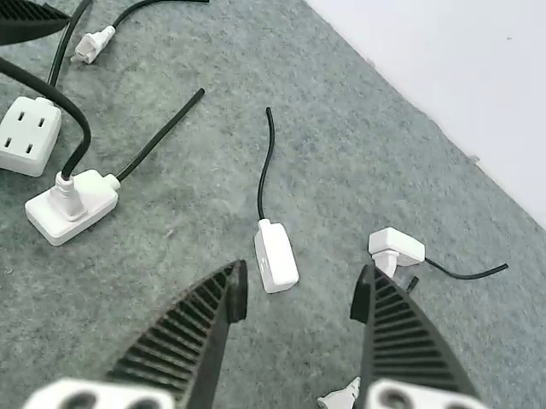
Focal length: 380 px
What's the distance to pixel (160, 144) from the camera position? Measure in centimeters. ~31 cm
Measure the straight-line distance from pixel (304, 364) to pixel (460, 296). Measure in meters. ~0.20 m
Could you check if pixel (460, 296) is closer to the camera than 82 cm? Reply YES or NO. YES
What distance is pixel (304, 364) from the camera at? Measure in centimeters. ~30 cm
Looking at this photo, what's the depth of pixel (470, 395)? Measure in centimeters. ~7 cm
